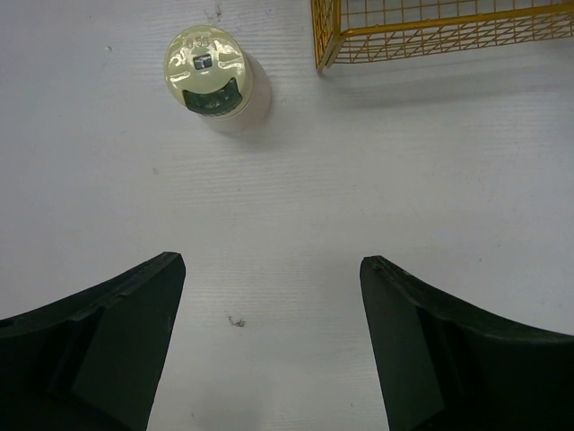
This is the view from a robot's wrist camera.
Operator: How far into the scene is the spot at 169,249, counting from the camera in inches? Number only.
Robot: 12.8
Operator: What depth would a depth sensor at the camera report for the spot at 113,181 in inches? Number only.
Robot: 12.3
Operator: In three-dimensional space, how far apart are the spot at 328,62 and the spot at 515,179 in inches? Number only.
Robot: 7.9
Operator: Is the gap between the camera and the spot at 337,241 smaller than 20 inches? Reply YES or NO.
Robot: YES.
